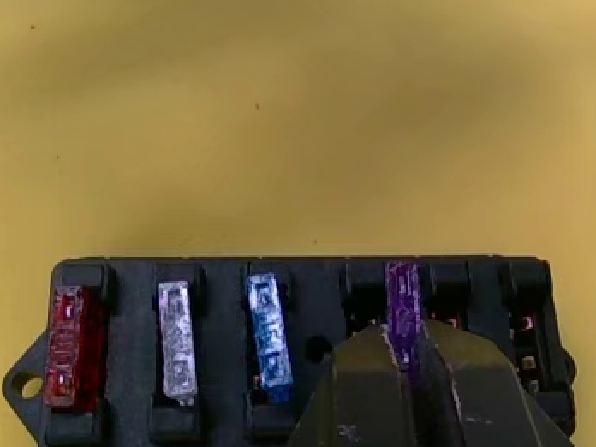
The camera's distance to the point at (312, 259) comes out to 125 mm.
From the camera's viewpoint, the closer of the point at (410, 365) and the point at (314, 339) is the point at (410, 365).
In this image, the depth of the point at (113, 180) is roughly 153 mm.
